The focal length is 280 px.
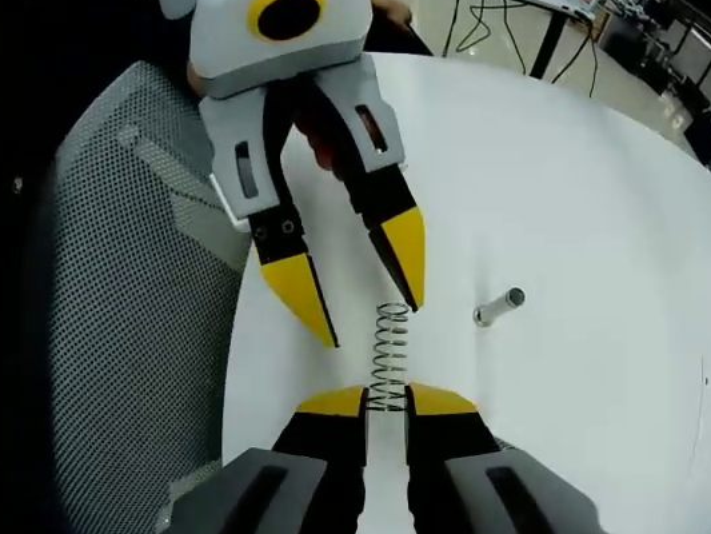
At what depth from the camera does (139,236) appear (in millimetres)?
155

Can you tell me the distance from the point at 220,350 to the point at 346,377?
0.400 feet

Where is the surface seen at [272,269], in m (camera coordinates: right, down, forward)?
(-0.036, 0.001, 0.120)

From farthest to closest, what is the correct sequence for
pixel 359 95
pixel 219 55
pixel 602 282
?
pixel 602 282 → pixel 359 95 → pixel 219 55

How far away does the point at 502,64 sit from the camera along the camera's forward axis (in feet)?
4.218

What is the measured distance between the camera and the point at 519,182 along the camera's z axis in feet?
0.783

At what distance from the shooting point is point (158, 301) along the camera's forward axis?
0.171 m

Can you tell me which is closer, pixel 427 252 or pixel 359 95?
pixel 359 95

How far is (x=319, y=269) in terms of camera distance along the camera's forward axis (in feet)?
0.722

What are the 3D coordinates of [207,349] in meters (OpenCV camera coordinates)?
(-0.129, 0.070, 0.214)

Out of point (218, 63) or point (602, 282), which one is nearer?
point (218, 63)

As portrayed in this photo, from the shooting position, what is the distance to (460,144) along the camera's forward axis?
25.9cm

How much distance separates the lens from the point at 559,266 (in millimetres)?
203

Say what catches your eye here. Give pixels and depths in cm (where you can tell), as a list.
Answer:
- small loose spring [391, 341]
- bare metal pin [499, 306]: 15.4 cm

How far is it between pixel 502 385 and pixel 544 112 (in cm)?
35.4

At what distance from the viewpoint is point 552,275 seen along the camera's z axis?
0.201 metres

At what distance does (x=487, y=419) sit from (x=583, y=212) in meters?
0.228

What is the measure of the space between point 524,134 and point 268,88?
0.301 meters
